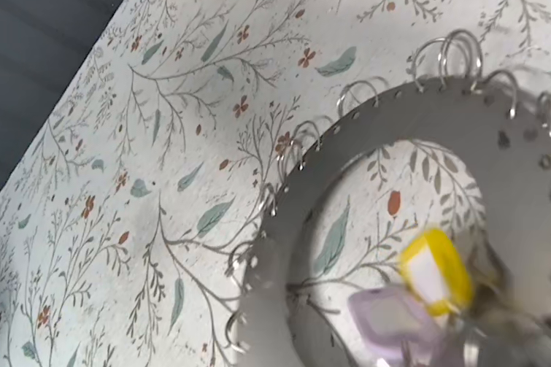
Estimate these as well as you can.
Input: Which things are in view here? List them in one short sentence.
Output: There is a grey ring-shaped object with metal loops, a yellow tag, a lilac tag and a floral-patterned surface.
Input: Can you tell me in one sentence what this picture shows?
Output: A grey ring-shaped object with metal loops around its edge is seen close up over a pale surface patterned with leaves and flowers, with blurry yellow and lilac tag-like items near its opening.
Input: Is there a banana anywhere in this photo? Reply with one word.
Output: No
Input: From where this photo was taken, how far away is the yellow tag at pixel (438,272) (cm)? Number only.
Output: 13.9
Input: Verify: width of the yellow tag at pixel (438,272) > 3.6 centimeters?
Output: No
